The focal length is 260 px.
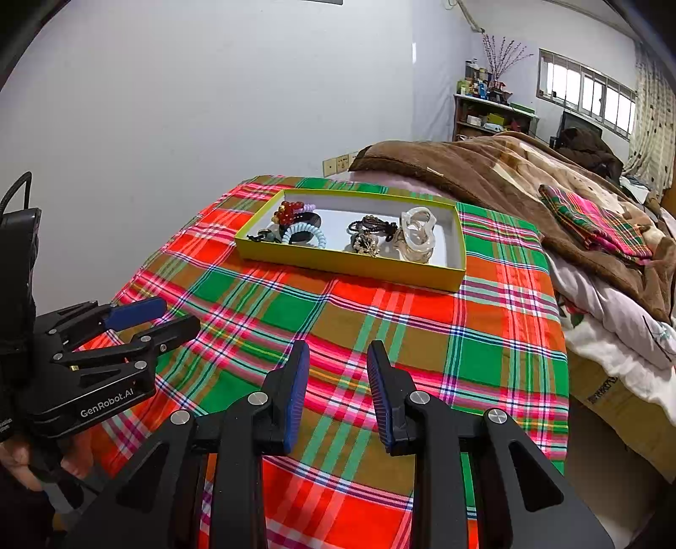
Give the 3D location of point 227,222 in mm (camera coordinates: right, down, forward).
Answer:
(-184, -104, 406)

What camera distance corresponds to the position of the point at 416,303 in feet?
0.85

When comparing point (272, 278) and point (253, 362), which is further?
point (272, 278)

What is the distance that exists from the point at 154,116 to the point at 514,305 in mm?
1064

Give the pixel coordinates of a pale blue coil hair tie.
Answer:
(305, 235)

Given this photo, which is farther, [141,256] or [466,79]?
[466,79]

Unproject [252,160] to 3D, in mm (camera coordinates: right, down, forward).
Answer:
(-349, -515, 959)

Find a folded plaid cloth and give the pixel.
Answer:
[591, 220]

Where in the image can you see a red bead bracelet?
(287, 213)

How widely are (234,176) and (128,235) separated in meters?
0.49

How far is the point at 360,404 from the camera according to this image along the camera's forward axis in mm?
188

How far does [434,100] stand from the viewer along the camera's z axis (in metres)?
1.51

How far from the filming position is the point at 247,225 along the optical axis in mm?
334

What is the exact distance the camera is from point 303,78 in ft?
2.87

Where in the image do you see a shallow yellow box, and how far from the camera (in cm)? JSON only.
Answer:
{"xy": [338, 262], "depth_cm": 28.5}

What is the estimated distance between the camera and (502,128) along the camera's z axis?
62.01 inches

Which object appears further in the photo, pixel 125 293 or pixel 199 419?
pixel 125 293

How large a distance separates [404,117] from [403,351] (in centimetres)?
170.3

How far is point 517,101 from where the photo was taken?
4.866 feet

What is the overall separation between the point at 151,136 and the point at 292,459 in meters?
0.98

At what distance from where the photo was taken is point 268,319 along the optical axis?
0.26 meters
